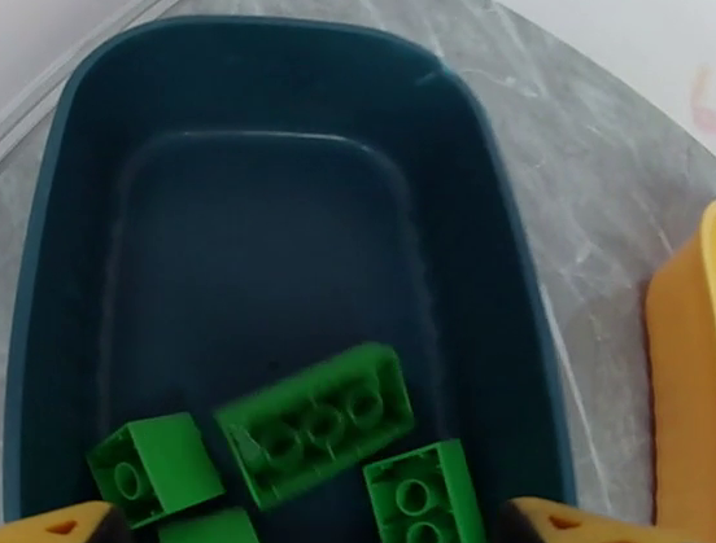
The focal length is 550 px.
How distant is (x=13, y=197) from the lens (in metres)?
0.213

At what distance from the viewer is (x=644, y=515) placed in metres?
0.219

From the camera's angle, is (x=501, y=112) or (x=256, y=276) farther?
(x=501, y=112)

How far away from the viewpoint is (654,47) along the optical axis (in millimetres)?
337

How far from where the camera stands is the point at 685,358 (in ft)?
0.726

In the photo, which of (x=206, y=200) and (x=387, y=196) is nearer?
(x=206, y=200)

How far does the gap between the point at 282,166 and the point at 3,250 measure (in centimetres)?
13.5

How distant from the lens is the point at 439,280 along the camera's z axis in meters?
0.232

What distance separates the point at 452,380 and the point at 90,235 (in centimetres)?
15.4

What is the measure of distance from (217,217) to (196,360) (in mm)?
64

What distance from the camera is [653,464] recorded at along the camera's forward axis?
233 millimetres

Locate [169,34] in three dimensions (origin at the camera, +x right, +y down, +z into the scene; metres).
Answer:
(-0.075, -0.096, 0.196)

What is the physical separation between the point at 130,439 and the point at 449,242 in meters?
0.145

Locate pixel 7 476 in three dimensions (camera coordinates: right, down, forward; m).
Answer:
(-0.090, 0.054, 0.111)

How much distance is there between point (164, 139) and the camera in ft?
0.762

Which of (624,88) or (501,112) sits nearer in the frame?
(501,112)

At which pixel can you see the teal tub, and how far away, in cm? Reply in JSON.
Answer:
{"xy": [71, 246], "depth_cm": 17.0}

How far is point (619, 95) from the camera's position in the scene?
36.0 cm
